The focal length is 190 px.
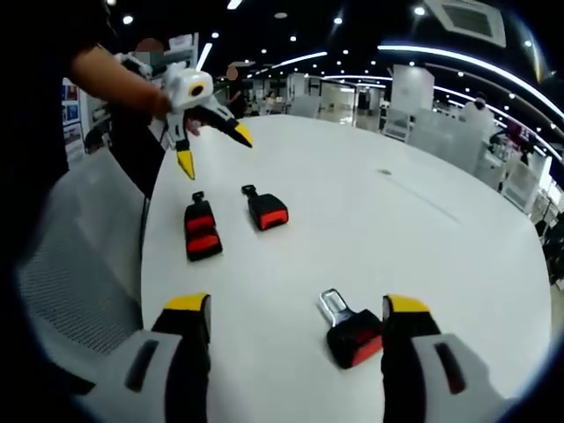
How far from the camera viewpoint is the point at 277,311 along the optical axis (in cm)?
17.8

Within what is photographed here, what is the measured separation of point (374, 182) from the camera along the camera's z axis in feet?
1.39

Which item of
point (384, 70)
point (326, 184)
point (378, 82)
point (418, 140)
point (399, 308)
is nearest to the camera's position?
point (399, 308)

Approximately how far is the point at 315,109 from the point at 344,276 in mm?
1602

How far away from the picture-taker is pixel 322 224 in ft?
0.97

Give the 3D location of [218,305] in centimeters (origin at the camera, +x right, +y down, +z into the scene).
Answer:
(-7.9, 9.9, 18.0)

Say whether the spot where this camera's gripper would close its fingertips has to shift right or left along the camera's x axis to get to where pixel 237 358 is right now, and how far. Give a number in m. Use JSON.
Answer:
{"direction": "left", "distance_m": 0.052}

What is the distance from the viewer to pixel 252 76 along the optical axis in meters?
5.07

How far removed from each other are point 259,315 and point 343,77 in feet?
22.86

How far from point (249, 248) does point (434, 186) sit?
1.772ft

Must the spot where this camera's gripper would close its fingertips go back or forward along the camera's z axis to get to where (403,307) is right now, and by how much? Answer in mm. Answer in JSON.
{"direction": "back", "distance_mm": 56}

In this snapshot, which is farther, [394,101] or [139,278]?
[394,101]

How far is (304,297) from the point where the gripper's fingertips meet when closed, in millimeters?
73

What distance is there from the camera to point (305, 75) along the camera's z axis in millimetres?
4928

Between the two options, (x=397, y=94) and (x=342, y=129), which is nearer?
(x=342, y=129)

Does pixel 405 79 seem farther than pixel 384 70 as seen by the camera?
No

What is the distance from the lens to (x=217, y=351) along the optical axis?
13.6cm

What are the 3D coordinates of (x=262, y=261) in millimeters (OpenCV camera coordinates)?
(-35, 58, 235)

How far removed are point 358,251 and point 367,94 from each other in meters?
6.46

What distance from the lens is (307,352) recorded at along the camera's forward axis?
0.14 meters

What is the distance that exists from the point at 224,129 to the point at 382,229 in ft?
1.04

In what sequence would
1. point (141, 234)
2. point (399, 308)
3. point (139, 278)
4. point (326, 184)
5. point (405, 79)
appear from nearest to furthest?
point (399, 308)
point (139, 278)
point (141, 234)
point (326, 184)
point (405, 79)

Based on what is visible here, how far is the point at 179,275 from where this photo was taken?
208 millimetres

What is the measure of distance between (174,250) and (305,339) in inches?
8.79

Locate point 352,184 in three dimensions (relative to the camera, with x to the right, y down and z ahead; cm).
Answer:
(14.9, -7.4, 41.2)

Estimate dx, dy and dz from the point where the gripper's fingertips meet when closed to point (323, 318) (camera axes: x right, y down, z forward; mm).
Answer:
(32, 44, 45)

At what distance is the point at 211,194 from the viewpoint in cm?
37.9
